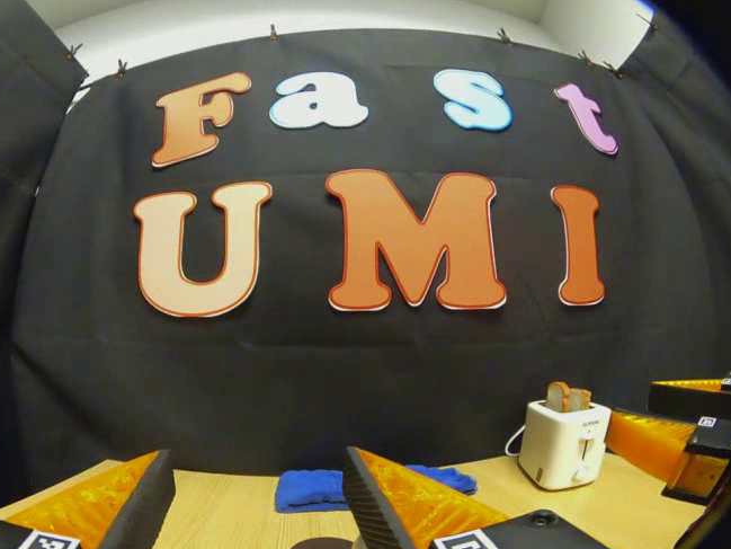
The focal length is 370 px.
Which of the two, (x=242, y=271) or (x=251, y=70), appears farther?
(x=251, y=70)

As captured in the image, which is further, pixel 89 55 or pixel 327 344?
pixel 89 55

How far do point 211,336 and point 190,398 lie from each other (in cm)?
14.5

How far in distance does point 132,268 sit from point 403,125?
2.332 ft

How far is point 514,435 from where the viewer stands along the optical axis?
2.277 ft

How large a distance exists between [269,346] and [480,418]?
48.1 cm

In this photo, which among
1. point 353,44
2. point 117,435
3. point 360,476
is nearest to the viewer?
point 360,476

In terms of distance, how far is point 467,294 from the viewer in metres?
0.703

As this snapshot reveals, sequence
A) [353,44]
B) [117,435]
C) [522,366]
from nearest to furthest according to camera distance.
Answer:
[117,435] → [522,366] → [353,44]

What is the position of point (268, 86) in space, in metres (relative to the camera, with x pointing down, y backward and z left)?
(-0.565, -0.805, 0.208)

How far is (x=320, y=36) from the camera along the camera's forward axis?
891 millimetres

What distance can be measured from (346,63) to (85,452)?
4.231 ft

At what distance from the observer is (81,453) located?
19.61 inches

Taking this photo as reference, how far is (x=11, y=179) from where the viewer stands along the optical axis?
1.691 ft

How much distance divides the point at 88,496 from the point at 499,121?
40.50 inches

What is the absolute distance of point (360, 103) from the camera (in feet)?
2.647

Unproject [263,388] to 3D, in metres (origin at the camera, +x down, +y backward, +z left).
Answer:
(0.238, -0.610, 0.180)

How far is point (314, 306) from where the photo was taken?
2.137 feet

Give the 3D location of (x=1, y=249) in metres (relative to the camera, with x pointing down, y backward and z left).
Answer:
(-0.087, -0.473, 0.753)

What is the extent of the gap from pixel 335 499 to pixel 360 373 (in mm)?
264

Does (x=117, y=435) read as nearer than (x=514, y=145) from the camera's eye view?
Yes

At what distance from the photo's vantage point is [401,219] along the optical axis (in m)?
0.710

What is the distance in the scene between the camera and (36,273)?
0.551m
